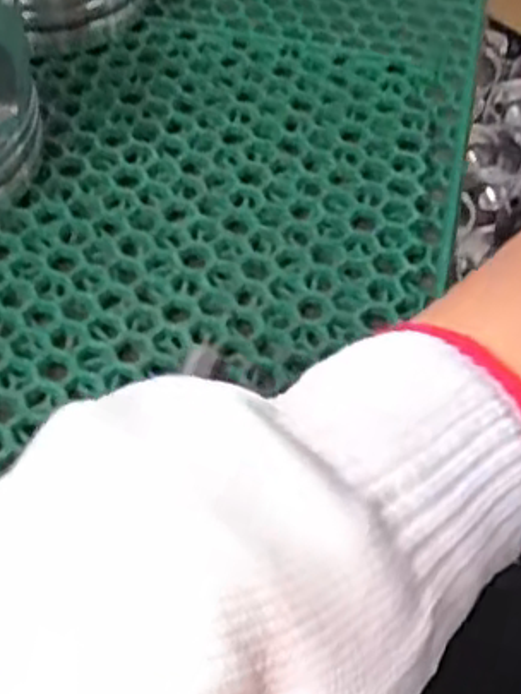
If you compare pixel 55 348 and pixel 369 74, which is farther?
pixel 369 74

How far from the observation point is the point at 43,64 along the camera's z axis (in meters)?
0.379

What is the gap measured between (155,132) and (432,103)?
0.349 feet

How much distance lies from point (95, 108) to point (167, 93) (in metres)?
0.027

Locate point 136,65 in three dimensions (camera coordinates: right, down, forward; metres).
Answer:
(-0.047, -0.106, 0.384)

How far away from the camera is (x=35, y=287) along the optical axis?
318 mm

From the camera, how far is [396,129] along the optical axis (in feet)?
1.216

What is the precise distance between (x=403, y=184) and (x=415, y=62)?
0.231 feet

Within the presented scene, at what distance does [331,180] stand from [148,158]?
6.5 centimetres

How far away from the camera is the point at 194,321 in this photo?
314mm

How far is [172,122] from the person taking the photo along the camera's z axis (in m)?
0.365

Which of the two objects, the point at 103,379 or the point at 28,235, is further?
the point at 28,235

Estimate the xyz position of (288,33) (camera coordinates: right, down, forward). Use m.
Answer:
(0.011, -0.123, 0.403)

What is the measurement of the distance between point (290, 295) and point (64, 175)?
0.092 metres

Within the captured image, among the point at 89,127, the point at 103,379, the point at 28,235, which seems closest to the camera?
the point at 103,379

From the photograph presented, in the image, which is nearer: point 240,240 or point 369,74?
point 240,240

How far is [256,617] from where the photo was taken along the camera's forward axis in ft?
0.481

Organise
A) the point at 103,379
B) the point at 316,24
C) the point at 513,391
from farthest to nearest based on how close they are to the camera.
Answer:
1. the point at 316,24
2. the point at 103,379
3. the point at 513,391

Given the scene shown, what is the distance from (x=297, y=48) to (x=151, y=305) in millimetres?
139

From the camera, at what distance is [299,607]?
15.1 cm

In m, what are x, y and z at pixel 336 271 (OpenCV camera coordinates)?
(0.025, -0.024, 0.330)

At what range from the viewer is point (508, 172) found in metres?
1.075

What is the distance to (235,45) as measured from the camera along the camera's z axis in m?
0.395
